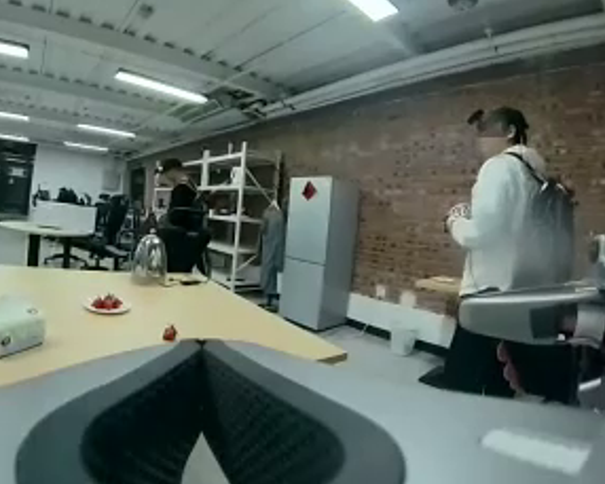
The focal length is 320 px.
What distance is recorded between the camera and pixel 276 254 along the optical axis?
3.56 metres

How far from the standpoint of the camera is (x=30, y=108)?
3.58 meters

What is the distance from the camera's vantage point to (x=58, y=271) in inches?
43.63

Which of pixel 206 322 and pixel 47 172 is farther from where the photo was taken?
pixel 47 172

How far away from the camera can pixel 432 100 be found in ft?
9.86

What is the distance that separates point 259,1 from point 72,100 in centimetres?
372.1

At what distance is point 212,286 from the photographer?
143.3 cm

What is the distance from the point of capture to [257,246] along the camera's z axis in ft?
14.55

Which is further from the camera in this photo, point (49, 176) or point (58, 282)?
point (49, 176)

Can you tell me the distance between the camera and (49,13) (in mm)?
1835

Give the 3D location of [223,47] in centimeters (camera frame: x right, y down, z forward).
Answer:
(-74.7, -208.2, 295.8)

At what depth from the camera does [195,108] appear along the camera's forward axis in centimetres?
444.0

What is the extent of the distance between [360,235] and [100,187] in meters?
4.61

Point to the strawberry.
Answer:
(172,337)

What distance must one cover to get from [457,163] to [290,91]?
2409mm

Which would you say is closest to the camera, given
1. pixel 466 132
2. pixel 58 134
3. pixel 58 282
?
pixel 58 282

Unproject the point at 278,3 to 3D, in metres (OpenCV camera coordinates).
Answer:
(-0.085, -1.972, 2.255)

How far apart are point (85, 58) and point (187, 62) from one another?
138.7cm
